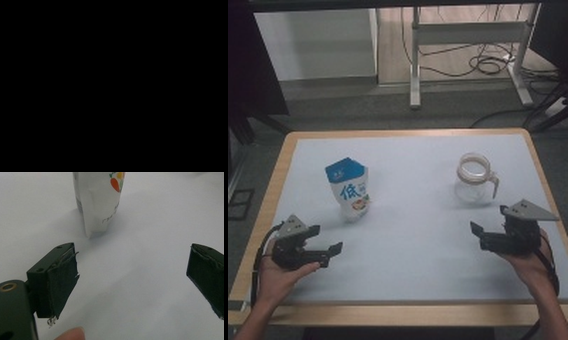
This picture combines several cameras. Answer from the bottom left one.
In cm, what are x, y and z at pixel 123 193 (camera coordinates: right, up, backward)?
(1.9, 10.2, -24.7)

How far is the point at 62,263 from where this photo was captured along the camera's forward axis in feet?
0.278

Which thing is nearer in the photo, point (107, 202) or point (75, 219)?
point (107, 202)

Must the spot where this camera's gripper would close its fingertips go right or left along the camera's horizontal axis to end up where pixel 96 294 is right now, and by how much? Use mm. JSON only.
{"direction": "left", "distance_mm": 32}

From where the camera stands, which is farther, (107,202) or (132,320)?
(107,202)

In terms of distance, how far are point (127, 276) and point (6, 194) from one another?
199 mm

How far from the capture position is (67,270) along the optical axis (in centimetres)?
9.1

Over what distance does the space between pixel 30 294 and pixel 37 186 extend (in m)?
0.216

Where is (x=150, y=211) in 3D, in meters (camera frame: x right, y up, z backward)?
(0.060, 0.068, -0.228)

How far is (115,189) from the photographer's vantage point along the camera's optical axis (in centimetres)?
15.8

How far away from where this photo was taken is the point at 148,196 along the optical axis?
24.9cm

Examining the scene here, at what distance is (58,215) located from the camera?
204 mm

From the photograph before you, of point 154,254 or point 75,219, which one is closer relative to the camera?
point 154,254

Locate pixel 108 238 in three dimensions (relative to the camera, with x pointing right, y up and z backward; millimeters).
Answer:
(-3, 22, -189)

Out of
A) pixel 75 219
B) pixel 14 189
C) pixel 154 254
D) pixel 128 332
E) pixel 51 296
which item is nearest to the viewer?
pixel 51 296

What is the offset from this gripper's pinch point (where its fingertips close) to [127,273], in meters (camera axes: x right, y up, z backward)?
(0.000, -0.016, -0.053)

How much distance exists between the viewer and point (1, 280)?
0.149m

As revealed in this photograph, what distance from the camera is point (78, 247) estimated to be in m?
0.178

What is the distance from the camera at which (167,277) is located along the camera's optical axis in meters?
0.165

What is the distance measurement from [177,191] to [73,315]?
26.3cm

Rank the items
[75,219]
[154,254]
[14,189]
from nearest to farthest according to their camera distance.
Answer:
[154,254] < [75,219] < [14,189]

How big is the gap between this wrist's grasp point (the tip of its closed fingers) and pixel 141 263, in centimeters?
6.5

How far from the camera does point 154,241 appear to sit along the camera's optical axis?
0.194 metres

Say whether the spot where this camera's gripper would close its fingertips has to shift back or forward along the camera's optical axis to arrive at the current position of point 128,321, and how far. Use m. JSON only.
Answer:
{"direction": "forward", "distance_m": 0.025}

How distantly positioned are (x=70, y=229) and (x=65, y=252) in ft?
0.362

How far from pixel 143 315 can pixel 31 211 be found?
0.186 metres

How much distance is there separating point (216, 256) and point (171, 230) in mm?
138
